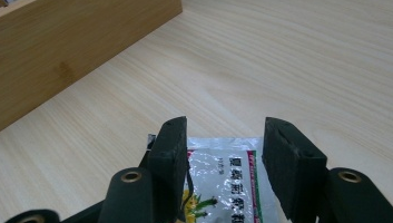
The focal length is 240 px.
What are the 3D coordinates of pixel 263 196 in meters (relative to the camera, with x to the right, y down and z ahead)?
(0.040, 0.051, 0.141)

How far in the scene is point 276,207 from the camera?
0.454 ft

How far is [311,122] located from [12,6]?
22.8cm

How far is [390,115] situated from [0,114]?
301mm

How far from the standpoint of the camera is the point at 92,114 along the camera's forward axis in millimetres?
204

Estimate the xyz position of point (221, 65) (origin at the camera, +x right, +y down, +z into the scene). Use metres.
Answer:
(0.024, -0.043, 0.225)

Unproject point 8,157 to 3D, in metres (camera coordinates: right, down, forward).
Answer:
(-0.143, 0.035, 0.186)

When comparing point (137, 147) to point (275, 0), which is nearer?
point (137, 147)

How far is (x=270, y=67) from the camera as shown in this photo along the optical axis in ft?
0.71

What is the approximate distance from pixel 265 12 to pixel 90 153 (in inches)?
8.98

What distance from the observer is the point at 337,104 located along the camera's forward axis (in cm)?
18.3

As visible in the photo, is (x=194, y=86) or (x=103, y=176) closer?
(x=103, y=176)

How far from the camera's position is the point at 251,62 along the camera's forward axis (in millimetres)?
222

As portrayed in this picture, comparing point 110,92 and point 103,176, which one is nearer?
point 103,176

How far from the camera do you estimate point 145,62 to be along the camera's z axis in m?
0.24

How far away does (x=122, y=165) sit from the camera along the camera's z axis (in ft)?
0.56

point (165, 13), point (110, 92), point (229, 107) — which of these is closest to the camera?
point (229, 107)

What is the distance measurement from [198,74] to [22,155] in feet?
0.51

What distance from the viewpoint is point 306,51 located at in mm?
224

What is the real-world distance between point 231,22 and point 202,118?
13.0 cm

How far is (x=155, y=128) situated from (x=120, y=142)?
28 mm

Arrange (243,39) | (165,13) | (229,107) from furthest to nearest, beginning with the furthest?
(165,13) > (243,39) > (229,107)

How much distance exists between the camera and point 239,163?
15.4 centimetres
